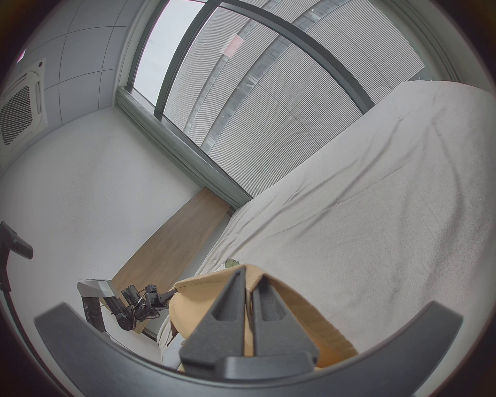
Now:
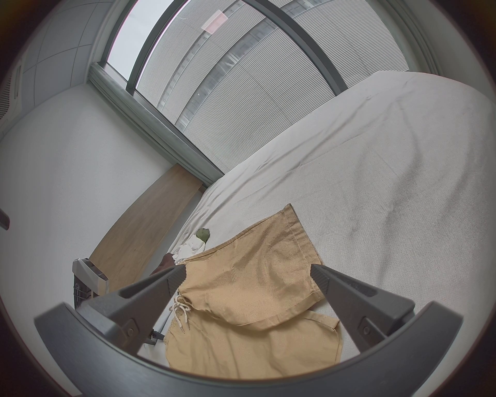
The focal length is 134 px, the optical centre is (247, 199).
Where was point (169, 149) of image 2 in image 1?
[198, 173]
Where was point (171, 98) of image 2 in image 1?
[197, 121]
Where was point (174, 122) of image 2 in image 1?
[201, 143]
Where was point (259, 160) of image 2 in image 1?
[290, 188]
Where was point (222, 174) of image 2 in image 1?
[250, 197]
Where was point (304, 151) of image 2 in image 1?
[340, 184]
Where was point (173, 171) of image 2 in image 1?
[202, 194]
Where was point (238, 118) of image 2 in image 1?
[264, 142]
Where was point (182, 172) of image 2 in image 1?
[211, 195]
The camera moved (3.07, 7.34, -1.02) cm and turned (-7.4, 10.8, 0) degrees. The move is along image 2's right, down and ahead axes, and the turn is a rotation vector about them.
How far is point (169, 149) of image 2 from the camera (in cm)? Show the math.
In image 1: (198, 173)
Lens distortion: too large to triangulate
Depth by eye ≈ 125.6 cm
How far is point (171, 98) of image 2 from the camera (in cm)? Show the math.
In image 1: (197, 121)
Lens distortion: too large to triangulate
Depth by eye ≈ 107.4 cm
